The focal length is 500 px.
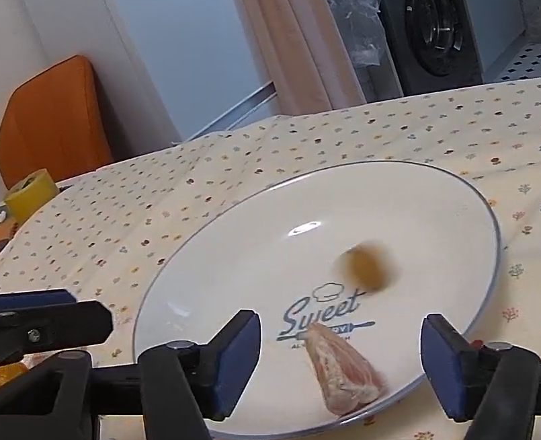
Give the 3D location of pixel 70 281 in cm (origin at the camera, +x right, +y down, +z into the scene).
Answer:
(-19.3, 5.9, 45.3)

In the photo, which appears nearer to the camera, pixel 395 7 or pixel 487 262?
pixel 487 262

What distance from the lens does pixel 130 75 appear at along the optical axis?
1.115 m

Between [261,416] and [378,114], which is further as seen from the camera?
[378,114]

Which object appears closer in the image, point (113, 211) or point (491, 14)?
point (113, 211)

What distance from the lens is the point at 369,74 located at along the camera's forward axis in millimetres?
1562

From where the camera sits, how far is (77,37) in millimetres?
1186

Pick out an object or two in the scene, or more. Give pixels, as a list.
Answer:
- pale pink citrus segment [344, 371]

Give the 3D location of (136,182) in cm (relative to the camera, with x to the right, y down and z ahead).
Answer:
(-16.5, -4.5, 60.1)

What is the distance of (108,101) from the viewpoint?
125.1 centimetres

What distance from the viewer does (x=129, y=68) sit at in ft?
3.634

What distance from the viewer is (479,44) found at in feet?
6.603

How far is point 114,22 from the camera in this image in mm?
1038

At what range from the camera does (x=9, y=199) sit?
643 mm

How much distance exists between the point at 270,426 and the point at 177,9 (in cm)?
108.6

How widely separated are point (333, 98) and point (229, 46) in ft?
1.103

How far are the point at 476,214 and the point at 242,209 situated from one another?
164 millimetres

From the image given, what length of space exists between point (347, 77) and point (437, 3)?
2.302ft
